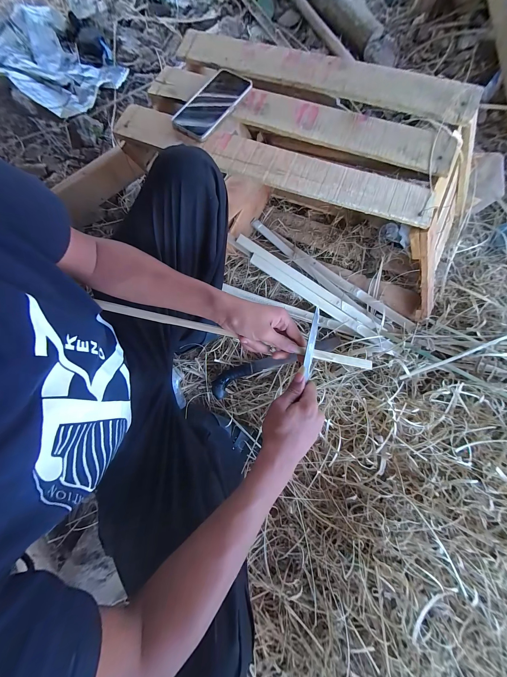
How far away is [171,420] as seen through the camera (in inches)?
16.28

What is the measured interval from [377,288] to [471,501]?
53.9 cm

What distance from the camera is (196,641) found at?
8.49 inches

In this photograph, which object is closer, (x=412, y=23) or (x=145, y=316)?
(x=145, y=316)

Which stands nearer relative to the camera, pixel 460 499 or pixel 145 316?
pixel 145 316

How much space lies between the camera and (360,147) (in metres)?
0.401

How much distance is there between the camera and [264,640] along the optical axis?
0.469 m

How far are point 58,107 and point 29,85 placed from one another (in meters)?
0.097

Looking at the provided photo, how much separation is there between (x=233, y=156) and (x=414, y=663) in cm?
98.8

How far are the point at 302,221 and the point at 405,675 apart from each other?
1048mm

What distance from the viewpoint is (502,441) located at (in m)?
0.501

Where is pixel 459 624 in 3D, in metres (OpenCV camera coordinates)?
(0.392, 0.542, 0.424)

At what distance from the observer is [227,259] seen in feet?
2.277

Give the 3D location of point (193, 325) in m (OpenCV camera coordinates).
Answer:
(-0.094, -0.021, 0.352)

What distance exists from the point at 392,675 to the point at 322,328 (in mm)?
703

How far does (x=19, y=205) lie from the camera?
0.201m

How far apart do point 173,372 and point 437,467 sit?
2.226 feet

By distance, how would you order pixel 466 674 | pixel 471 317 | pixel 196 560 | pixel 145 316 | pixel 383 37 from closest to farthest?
1. pixel 196 560
2. pixel 145 316
3. pixel 466 674
4. pixel 471 317
5. pixel 383 37

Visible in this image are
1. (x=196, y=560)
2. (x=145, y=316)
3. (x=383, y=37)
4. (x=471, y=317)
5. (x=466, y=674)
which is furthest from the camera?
(x=383, y=37)

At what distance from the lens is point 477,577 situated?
46.4cm

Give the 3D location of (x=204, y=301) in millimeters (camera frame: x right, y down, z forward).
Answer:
(-71, -53, 321)

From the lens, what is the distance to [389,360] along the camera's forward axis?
59.6cm

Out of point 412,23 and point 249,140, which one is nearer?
point 249,140
